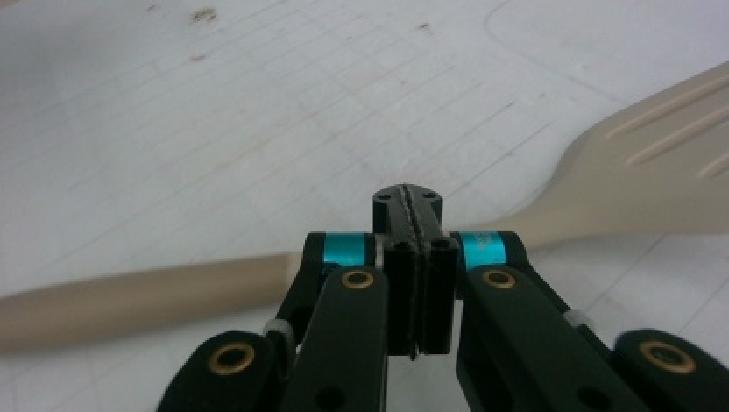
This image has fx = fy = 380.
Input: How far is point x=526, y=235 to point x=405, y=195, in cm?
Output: 5.1 centimeters
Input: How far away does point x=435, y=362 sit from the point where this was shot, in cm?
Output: 10.7 centimeters
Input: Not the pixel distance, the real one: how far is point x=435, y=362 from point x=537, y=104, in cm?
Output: 12.2 centimeters
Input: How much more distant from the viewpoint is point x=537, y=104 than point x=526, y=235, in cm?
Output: 5.1 centimeters
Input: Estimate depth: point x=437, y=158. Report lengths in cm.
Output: 15.8 centimeters
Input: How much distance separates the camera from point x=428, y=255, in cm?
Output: 7.1 centimeters
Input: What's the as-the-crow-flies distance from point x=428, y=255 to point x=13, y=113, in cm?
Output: 27.5 centimeters
